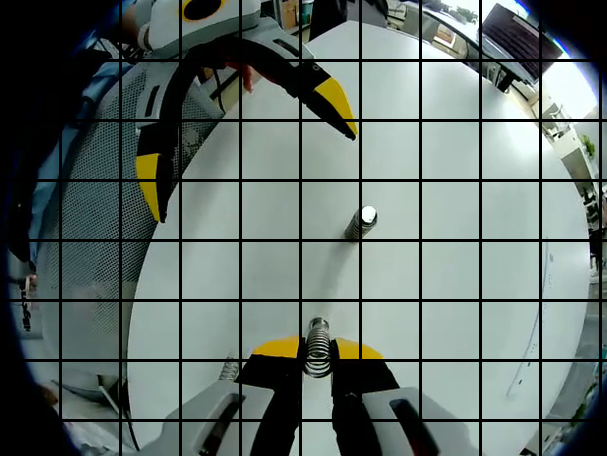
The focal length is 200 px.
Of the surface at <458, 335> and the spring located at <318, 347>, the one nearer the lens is the spring located at <318, 347>.
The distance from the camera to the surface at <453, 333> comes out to 161 mm.
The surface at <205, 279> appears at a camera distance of 176 mm.
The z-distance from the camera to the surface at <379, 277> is 174 mm.
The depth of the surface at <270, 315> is 169 mm.
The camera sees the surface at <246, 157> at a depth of 198 mm.
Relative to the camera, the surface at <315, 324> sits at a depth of 159 mm.
